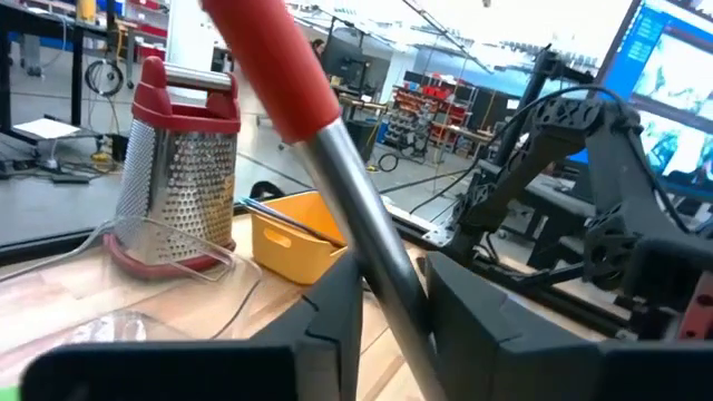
The red handle at column 273, row 61 is it farther from camera than pixel column 100, row 315?
no
distance from camera to the steel shaft at column 368, row 223?
roughly 87 mm
How far away from the viewer does pixel column 604, row 186 sit?
roughly 366 mm
Which is closer to the camera if you compare pixel column 46, row 307 and pixel column 300, row 208?
pixel column 46, row 307
From where the camera stands, is pixel column 223, row 302 or pixel column 487, row 99 closer?
pixel column 223, row 302
Tell me the distance between the camera and pixel column 332, row 50.
roughly 4437 mm
